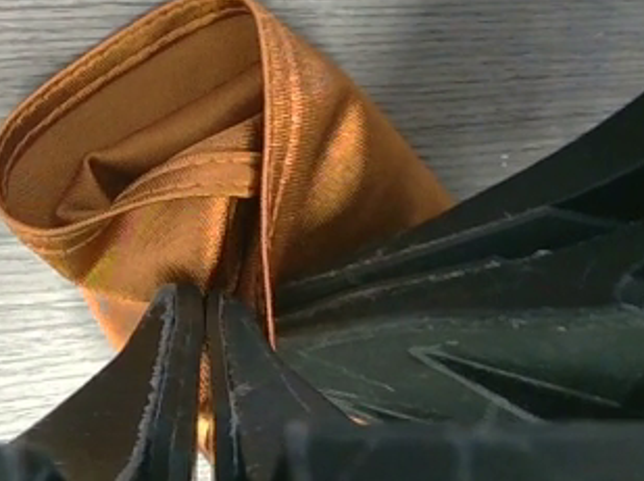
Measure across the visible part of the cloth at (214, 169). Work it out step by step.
Real size: about 6.9 cm
Edge pixels: (73, 281), (340, 71)
Size in pixels = sqrt((340 - 73)^2 + (281 - 71)^2) = 340 px
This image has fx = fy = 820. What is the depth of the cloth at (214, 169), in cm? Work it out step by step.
Depth = focal length * real size / size in pixels = 820 * 6.9 / 340 = 16.6 cm
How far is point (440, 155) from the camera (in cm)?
19.5
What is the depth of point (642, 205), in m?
0.134
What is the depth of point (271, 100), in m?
0.151
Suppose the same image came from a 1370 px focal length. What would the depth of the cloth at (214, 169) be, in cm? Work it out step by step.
Depth = focal length * real size / size in pixels = 1370 * 6.9 / 340 = 27.8 cm
